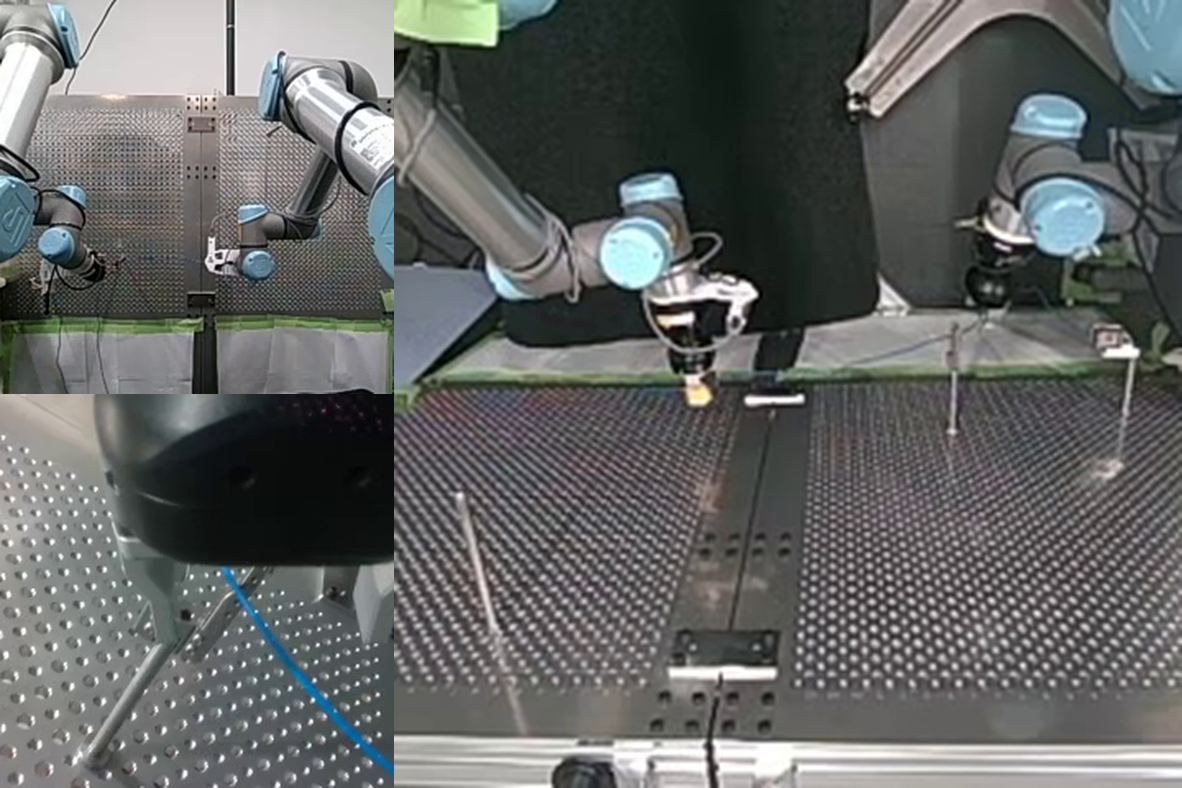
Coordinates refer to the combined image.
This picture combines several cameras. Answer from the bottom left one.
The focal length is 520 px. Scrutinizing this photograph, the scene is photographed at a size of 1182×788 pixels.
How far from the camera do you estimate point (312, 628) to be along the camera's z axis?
438mm

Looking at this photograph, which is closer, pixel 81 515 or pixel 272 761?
pixel 272 761

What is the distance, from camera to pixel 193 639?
212 millimetres

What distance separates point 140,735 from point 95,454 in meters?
0.27

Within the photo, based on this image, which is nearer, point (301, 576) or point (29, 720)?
point (29, 720)

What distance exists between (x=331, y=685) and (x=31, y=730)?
0.23 meters

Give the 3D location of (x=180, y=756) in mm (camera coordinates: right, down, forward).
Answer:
(-10, 97, 306)

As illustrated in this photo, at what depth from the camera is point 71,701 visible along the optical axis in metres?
0.30

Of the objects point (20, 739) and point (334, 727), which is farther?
point (334, 727)

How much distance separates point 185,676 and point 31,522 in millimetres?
155

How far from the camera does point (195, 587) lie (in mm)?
410

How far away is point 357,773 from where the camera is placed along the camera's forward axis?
35.5 centimetres

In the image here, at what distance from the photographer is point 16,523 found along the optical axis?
37.4cm

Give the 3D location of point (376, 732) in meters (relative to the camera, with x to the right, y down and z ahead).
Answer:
(0.137, 0.108, 0.391)

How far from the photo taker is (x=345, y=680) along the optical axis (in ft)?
1.36

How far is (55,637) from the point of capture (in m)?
0.33

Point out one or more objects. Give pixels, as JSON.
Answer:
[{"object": "thin blue cable", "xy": [308, 690]}]

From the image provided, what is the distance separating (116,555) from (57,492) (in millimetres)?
69
